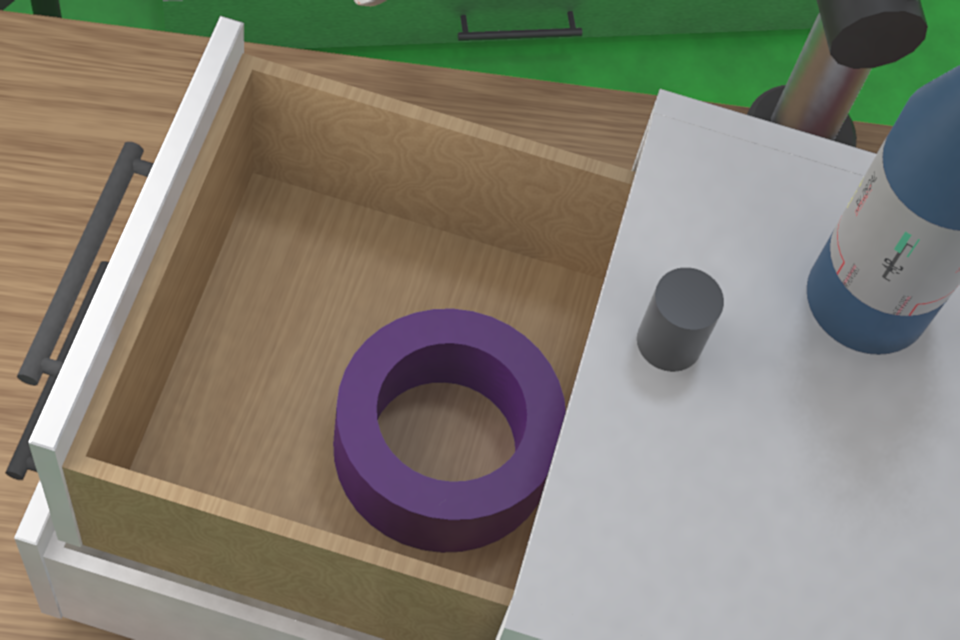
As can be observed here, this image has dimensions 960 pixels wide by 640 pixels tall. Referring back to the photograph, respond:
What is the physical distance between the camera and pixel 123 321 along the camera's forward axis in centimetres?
82.2

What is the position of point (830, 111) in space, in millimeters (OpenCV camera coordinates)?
(227, -135, 1139)

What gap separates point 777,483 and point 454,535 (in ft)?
0.58

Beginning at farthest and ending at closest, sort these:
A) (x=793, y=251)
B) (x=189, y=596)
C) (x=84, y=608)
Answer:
1. (x=84, y=608)
2. (x=189, y=596)
3. (x=793, y=251)

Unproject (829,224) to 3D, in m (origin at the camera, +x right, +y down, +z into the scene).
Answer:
(0.168, -0.046, 0.845)

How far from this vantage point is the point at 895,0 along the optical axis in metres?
1.03

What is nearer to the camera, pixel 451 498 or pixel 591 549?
pixel 591 549

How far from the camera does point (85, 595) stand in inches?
37.67

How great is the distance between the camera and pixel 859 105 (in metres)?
2.27

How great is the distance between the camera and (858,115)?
7.424 ft

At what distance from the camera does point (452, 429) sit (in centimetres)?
92.8

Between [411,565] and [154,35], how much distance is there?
565 millimetres

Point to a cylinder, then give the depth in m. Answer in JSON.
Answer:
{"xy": [679, 319], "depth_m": 0.763}

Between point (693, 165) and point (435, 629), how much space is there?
10.07 inches

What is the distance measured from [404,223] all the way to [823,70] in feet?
1.00

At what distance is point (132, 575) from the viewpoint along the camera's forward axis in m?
0.92

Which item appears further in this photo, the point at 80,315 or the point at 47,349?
the point at 80,315

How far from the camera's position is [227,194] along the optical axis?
93.2 cm
